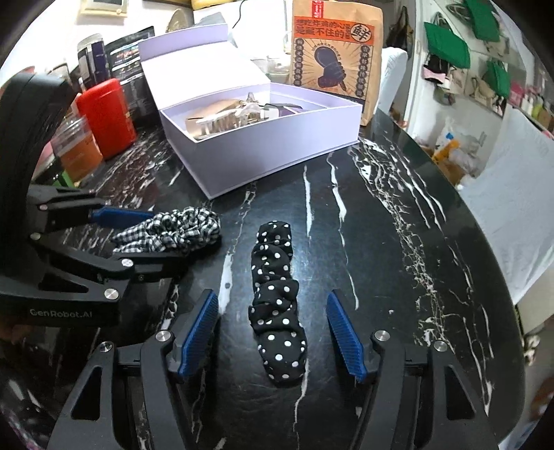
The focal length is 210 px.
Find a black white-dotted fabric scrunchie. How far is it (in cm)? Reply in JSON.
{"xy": [277, 329], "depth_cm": 9.6}
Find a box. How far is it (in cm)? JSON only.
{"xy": [191, 68], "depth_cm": 30.3}
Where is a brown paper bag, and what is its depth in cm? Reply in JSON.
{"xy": [337, 68], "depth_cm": 25.7}
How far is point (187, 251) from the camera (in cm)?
14.3
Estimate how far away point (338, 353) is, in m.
0.102
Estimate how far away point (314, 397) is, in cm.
8.7
